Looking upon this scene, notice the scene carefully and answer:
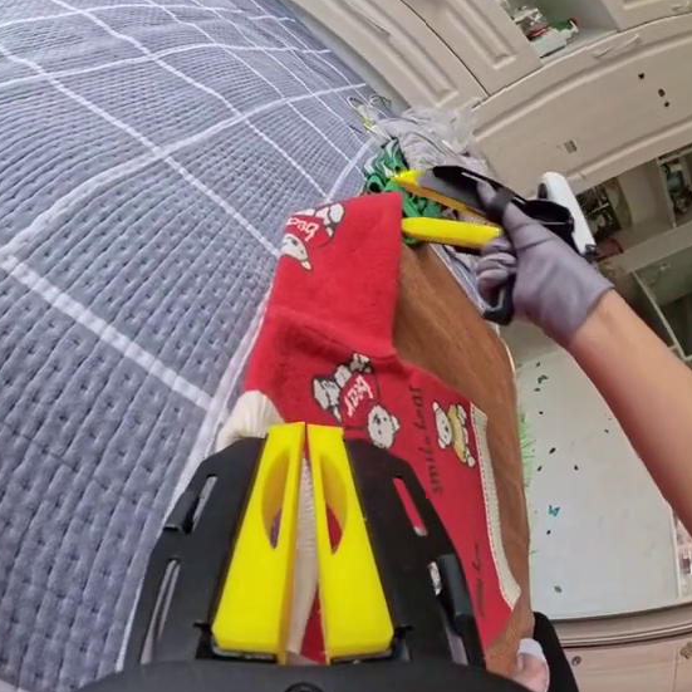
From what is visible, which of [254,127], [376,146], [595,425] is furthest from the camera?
[595,425]

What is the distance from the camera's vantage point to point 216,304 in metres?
0.423

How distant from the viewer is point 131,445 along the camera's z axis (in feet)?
0.882

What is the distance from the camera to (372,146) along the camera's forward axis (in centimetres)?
136.2

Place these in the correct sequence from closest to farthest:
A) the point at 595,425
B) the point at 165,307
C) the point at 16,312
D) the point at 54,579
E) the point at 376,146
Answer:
the point at 54,579, the point at 16,312, the point at 165,307, the point at 376,146, the point at 595,425

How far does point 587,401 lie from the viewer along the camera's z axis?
2.639m

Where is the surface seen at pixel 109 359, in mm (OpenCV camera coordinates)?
(-221, 3, 288)

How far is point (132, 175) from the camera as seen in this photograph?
1.358ft

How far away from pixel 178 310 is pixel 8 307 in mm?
186

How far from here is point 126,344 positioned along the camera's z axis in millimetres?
310

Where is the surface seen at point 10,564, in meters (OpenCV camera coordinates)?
(-0.247, 0.144, 0.146)

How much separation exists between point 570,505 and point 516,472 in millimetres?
1727

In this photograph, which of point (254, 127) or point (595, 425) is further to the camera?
point (595, 425)

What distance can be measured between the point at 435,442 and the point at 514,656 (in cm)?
63.7

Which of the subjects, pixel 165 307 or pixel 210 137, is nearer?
pixel 165 307

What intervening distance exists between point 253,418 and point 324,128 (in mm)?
1070

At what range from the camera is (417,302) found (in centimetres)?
96.8

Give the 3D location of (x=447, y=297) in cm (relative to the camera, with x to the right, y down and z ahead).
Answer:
(34.5, -17.4, 119.6)

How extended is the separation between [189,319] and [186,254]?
9.9 cm

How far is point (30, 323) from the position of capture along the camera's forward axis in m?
0.241

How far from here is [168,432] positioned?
0.302 m

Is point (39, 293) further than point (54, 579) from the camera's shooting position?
Yes

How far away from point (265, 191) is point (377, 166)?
2.045ft
